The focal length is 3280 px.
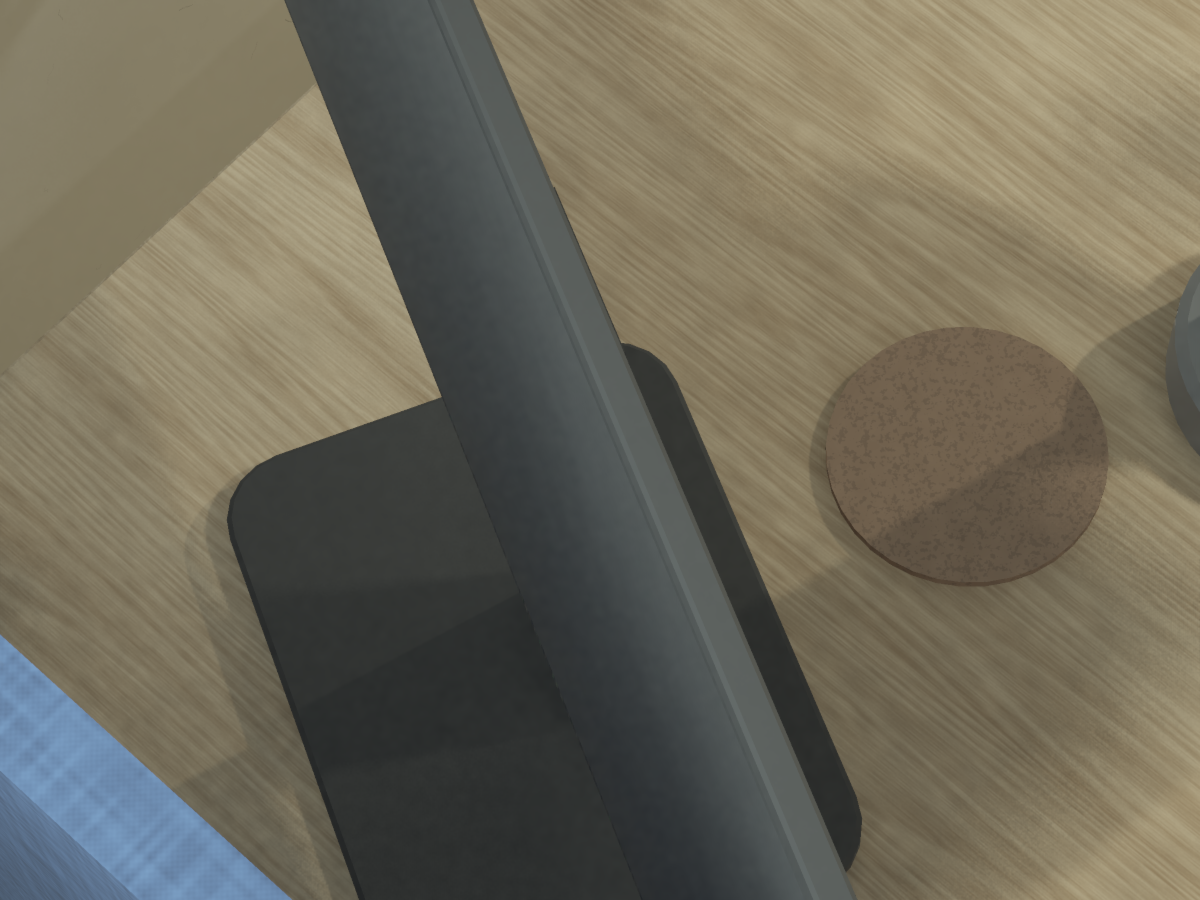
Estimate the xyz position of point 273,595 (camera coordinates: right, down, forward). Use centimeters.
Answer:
(-11.5, 5.1, 115.1)

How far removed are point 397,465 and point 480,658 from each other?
80mm

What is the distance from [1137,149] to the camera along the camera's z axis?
1.225 m

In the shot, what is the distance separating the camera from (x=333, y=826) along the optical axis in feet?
3.661

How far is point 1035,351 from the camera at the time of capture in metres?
1.187

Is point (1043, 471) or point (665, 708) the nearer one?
point (665, 708)

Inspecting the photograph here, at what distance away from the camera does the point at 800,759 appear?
1118 millimetres

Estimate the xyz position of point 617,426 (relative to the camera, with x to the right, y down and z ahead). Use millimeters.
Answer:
(4, -5, 683)

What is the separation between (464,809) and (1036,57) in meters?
0.367

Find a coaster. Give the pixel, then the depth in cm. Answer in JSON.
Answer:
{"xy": [966, 456], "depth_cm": 117.0}

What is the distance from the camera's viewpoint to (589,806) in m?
1.114

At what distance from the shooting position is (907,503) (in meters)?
1.163

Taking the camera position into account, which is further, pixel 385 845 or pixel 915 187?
pixel 915 187

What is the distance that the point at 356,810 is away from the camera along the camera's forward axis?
1116 mm

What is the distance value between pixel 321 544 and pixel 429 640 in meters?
0.054

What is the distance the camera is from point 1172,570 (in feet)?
3.785

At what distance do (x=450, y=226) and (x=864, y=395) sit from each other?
349mm

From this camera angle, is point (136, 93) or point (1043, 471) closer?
point (1043, 471)
